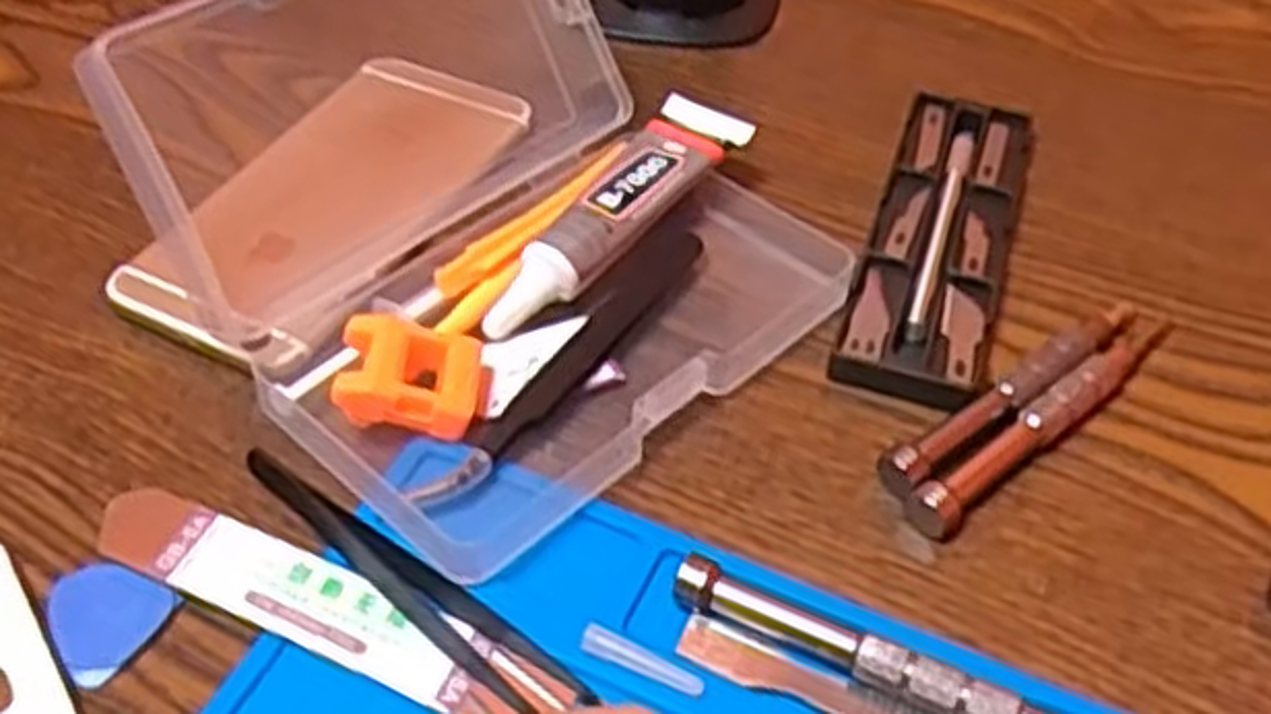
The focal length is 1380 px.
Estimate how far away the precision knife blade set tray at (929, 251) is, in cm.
40.2
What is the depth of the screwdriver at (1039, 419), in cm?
35.0
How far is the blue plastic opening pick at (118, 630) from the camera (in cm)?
30.8
